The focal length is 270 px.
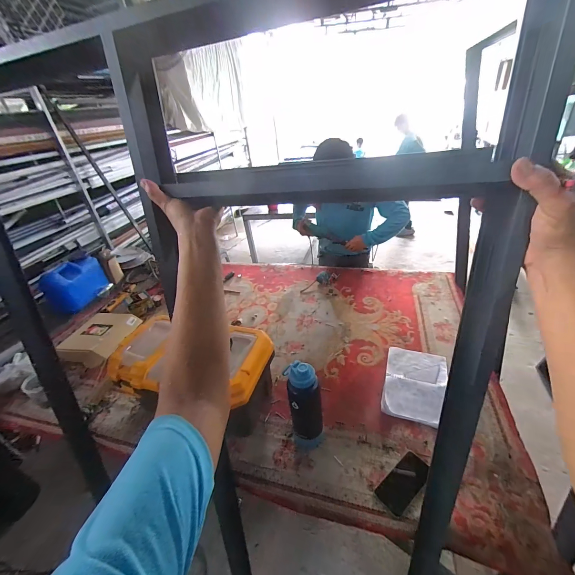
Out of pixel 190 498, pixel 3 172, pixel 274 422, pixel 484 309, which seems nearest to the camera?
pixel 190 498

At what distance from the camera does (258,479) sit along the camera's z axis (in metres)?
0.781

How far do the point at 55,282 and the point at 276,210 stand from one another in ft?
6.197

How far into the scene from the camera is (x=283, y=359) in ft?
3.718

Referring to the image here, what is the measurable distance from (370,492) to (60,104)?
2475mm

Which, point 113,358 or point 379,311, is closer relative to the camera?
point 113,358

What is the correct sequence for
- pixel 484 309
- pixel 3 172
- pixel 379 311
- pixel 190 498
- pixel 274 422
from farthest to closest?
pixel 3 172, pixel 379 311, pixel 274 422, pixel 484 309, pixel 190 498

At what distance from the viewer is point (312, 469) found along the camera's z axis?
0.782 meters

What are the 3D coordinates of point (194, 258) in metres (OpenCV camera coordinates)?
(-0.135, -0.042, 0.398)

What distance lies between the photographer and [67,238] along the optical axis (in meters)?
2.212

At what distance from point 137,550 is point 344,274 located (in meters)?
1.452

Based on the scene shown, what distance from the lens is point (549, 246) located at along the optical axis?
0.300 metres

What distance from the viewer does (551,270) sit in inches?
11.87

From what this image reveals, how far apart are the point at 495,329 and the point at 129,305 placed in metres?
1.611

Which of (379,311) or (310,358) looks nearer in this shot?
(310,358)

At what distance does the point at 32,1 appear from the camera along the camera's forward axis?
1.451 m

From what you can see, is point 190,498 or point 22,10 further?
point 22,10

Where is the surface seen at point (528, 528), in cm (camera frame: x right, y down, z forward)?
(55.9, 55.9, 63.5)

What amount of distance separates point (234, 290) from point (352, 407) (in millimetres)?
967

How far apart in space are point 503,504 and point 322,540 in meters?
0.918

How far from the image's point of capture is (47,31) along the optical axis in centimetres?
157.5

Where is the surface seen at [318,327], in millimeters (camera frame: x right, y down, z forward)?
(143, 188, 1278)

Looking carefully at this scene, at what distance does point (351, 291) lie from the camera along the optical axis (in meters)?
1.455
